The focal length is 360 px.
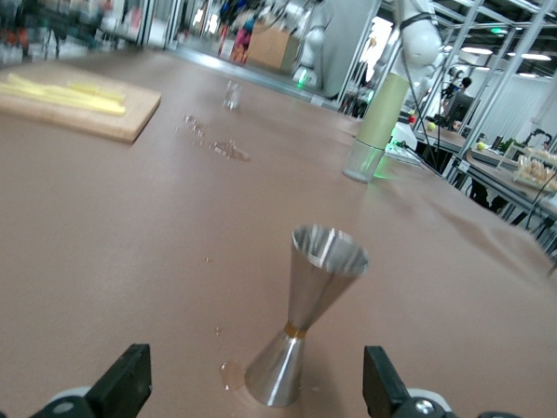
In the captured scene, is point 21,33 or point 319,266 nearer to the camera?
point 319,266

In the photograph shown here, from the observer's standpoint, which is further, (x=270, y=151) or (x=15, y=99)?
(x=270, y=151)

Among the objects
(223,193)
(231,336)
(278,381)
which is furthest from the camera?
(223,193)

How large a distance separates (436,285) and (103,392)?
451 millimetres

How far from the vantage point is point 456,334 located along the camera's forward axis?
38.2cm

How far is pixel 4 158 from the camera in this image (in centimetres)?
39.9

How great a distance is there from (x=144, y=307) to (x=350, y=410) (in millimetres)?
169

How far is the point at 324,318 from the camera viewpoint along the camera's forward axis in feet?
1.097

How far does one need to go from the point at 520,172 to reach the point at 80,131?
2033 mm

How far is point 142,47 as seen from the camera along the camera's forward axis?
1635mm

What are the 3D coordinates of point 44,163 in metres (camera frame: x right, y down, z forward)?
(-0.273, -0.053, 0.420)

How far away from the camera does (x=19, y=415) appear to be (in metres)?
0.181

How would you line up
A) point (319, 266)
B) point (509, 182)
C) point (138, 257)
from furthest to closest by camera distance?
point (509, 182) > point (138, 257) > point (319, 266)

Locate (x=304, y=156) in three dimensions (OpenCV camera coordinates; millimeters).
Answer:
(59, -121, 840)

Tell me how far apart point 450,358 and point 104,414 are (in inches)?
12.90

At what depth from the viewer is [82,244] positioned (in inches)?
12.39

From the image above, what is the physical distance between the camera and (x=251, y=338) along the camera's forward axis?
282 millimetres

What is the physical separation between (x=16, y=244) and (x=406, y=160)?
1169 mm

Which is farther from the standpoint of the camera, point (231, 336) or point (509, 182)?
point (509, 182)

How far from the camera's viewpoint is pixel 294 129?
1.089 metres

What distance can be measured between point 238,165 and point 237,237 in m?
0.253

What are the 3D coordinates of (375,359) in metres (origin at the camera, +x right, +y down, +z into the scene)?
(0.036, 0.056, 0.132)

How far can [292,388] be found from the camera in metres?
0.243
